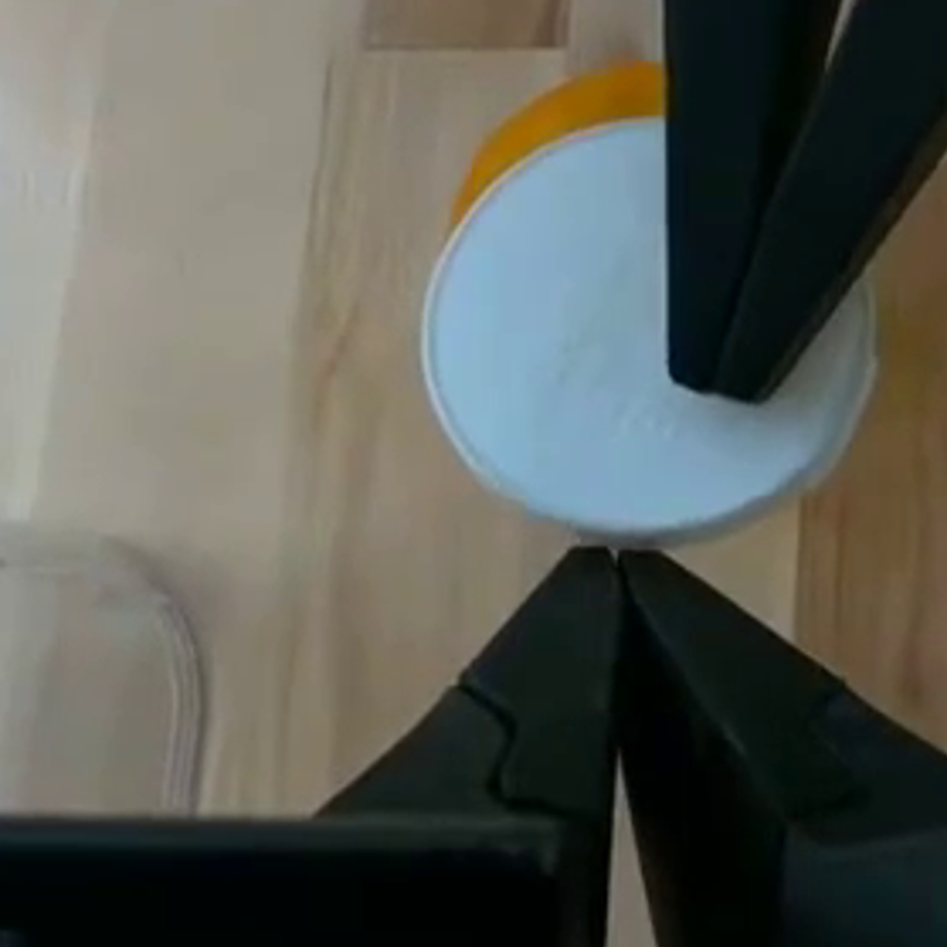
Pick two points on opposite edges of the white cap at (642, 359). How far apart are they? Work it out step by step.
Physical size ≈ 3.8 cm
Endpoints: (470, 217), (799, 490)
Apparent size = √((799 − 470)² + (490 − 217)²) = 428 px
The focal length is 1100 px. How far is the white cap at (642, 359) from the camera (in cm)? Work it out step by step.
Distance from the camera = focal length × physical size ÷ apparent size = 1100 × 3.8 ÷ 428 = 9.8 cm
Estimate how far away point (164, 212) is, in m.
0.208
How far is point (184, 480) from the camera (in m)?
0.201
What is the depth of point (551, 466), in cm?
9.7
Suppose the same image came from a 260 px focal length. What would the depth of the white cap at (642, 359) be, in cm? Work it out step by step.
Distance from the camera = focal length × physical size ÷ apparent size = 260 × 3.8 ÷ 428 = 2.3 cm
